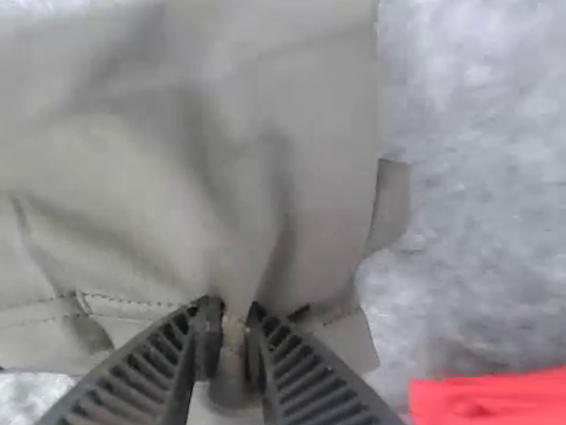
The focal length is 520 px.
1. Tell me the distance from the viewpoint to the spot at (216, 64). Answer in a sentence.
Along the camera's viewing axis, the spot at (216, 64) is 16.0 centimeters out.
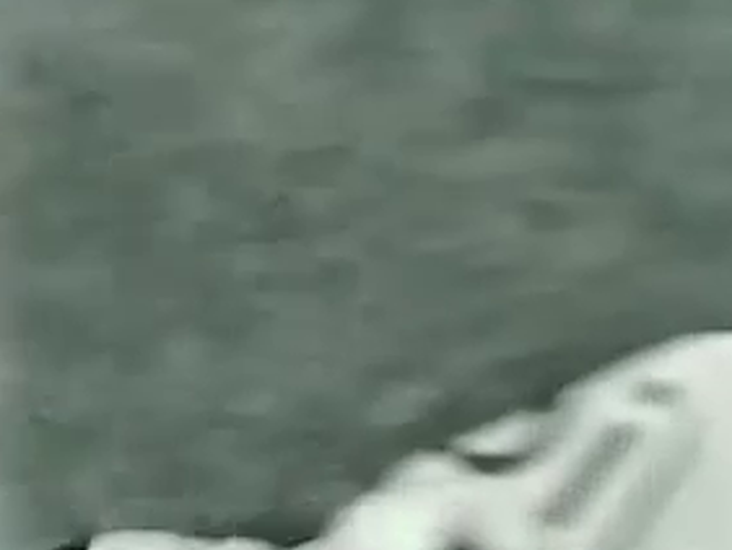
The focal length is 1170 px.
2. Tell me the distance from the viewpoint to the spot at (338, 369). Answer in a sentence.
Along the camera's viewing axis, the spot at (338, 369) is 11.2 centimeters out.
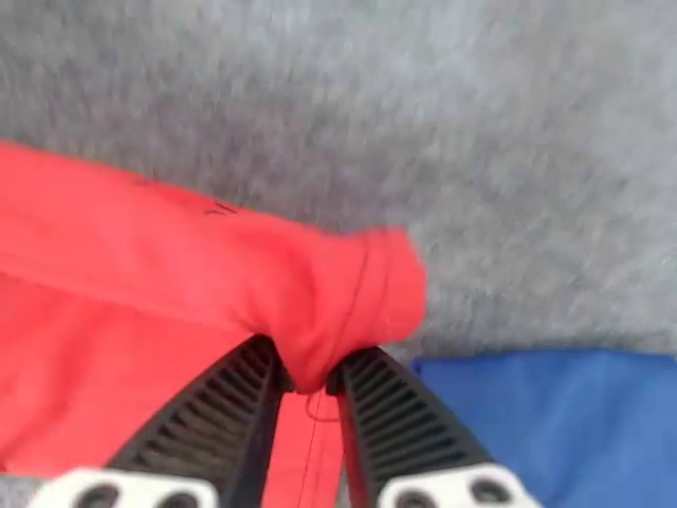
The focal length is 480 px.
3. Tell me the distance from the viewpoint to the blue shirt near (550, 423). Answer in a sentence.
Along the camera's viewing axis, the blue shirt near (550, 423) is 23.7 centimeters out.
